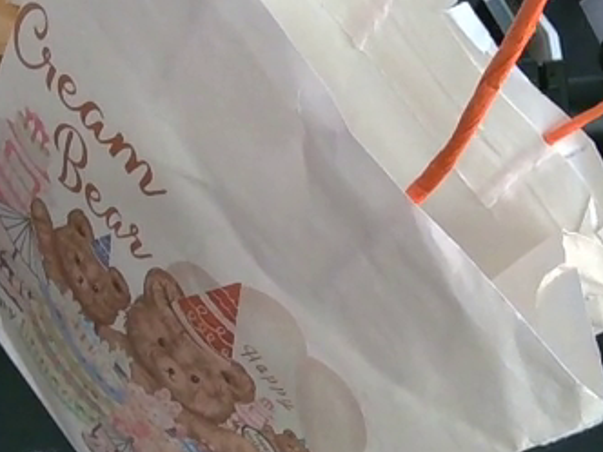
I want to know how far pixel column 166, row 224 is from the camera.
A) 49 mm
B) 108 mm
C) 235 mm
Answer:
C) 235 mm
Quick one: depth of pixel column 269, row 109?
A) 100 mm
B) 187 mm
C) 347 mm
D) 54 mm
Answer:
B) 187 mm
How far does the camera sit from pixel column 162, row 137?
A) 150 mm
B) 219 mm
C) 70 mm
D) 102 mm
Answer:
B) 219 mm
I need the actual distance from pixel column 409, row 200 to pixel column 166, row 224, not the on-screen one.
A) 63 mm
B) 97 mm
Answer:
B) 97 mm
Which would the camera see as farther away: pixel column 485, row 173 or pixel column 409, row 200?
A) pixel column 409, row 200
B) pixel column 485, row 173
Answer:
B) pixel column 485, row 173
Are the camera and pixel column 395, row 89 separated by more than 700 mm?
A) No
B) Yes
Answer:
A) No
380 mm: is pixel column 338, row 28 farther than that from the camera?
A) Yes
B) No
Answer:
B) No
